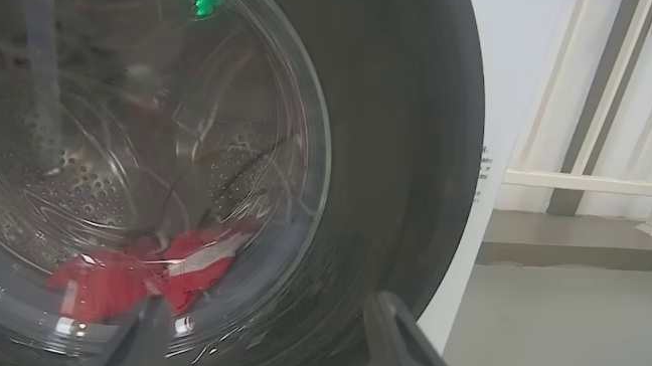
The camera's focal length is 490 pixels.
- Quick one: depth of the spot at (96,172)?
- 40.2 centimetres
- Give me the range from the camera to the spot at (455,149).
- 33.5 centimetres
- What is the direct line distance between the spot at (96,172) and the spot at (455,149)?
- 28.6 centimetres
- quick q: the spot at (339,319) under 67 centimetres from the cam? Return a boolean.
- True
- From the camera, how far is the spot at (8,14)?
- 31.3 centimetres
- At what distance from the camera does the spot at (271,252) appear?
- 41.0 centimetres
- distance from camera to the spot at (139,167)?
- 40.7 centimetres
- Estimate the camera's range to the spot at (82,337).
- 37.0 centimetres
